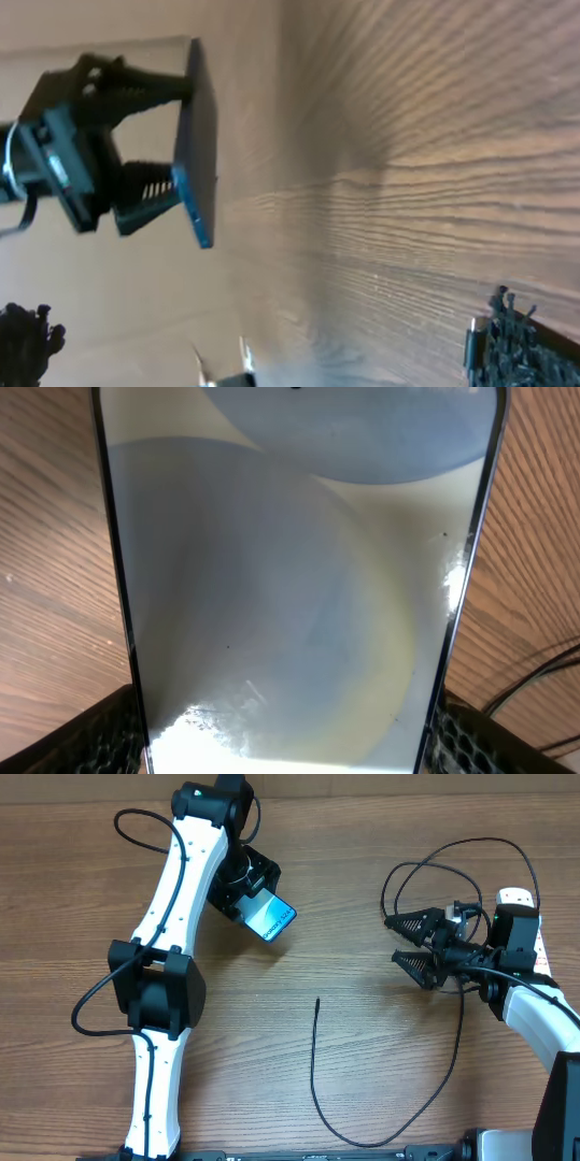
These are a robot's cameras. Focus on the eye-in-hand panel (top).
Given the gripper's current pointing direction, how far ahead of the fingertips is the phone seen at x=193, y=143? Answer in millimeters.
Close to 186 mm.
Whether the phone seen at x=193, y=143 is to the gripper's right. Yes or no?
no
